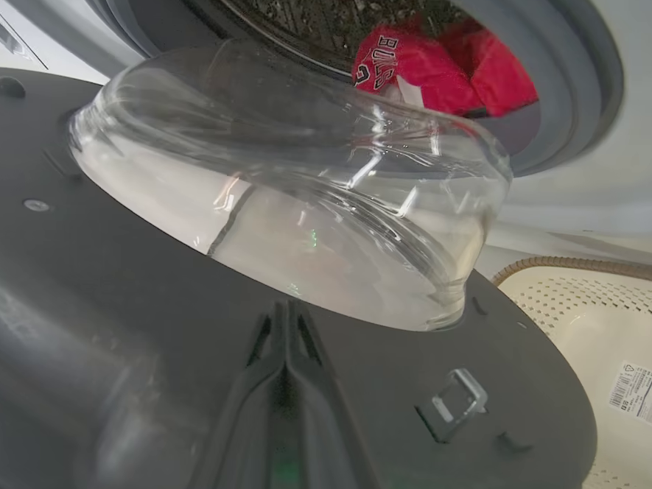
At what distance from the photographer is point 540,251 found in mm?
464

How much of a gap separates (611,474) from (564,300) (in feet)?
0.65

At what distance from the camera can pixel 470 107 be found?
1.097 feet

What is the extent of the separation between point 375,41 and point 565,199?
0.22 metres

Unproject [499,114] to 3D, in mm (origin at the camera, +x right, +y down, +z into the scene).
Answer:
(139, -105, 317)

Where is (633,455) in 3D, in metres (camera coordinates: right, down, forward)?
(0.336, 0.231, 0.423)

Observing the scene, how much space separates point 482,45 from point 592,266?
0.841 feet

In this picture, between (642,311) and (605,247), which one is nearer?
(605,247)

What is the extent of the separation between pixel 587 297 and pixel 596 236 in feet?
0.64

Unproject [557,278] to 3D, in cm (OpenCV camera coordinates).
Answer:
(27.1, 4.1, 46.5)

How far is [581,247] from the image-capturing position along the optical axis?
0.40 meters

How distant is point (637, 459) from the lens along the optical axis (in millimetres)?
420

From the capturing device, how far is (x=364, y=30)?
1.239ft

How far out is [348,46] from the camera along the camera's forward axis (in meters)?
0.38

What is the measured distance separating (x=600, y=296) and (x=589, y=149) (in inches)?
12.82

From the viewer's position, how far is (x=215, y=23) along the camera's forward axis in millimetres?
299

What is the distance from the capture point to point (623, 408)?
44.6cm

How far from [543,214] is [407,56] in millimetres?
192

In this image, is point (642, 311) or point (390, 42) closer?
point (390, 42)

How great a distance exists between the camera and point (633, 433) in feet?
1.42
